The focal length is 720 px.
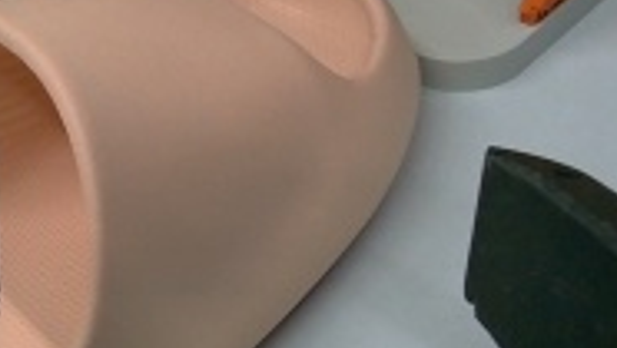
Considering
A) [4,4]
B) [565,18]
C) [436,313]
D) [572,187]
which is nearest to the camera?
[572,187]

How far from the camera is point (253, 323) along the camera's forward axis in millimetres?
170

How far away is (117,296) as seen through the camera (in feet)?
0.46

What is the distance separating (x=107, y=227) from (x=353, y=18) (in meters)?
0.12

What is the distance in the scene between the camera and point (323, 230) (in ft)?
0.59

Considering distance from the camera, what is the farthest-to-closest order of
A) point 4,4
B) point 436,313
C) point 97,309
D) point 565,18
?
1. point 565,18
2. point 436,313
3. point 4,4
4. point 97,309

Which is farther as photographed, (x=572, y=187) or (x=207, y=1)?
(x=207, y=1)

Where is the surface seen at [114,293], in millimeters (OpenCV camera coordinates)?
(-39, 24, 141)

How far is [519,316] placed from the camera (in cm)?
9.9

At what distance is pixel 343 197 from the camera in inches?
7.33

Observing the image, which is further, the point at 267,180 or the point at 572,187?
the point at 267,180

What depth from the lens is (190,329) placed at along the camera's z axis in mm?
155

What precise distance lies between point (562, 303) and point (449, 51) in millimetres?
164

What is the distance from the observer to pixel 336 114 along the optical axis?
188 mm

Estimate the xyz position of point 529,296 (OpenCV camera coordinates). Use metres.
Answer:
(0.026, 0.015, 0.097)

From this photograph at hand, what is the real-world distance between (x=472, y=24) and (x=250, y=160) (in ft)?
0.40

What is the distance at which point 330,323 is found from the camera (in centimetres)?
18.7

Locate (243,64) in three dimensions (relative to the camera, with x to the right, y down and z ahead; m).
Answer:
(-0.016, -0.026, 0.174)

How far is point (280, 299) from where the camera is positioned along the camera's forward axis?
175 mm

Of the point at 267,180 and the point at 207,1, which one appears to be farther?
the point at 207,1

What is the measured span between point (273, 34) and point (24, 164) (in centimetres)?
8.3

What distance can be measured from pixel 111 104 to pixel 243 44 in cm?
4.6
